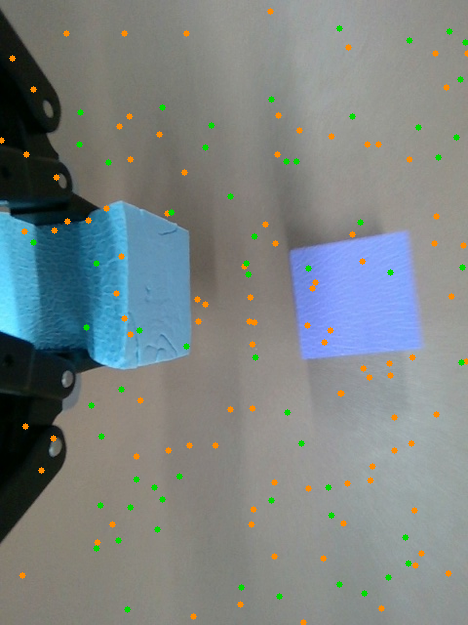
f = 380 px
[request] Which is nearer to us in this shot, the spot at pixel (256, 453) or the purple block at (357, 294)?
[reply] purple block at (357, 294)
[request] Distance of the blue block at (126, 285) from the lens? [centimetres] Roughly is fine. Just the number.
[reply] 12
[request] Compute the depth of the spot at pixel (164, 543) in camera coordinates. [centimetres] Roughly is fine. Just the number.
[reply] 27
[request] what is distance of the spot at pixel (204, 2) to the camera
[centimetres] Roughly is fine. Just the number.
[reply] 28
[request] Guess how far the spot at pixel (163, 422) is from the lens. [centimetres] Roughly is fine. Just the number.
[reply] 27
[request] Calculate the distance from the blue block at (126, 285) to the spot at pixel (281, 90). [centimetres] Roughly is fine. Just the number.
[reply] 21
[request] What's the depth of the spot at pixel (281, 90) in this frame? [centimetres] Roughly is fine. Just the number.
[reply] 26
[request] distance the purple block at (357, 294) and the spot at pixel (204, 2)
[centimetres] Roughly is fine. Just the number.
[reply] 25
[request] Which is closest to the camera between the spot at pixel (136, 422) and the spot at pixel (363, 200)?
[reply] spot at pixel (363, 200)
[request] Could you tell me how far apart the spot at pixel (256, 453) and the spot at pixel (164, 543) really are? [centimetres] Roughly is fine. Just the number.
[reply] 10
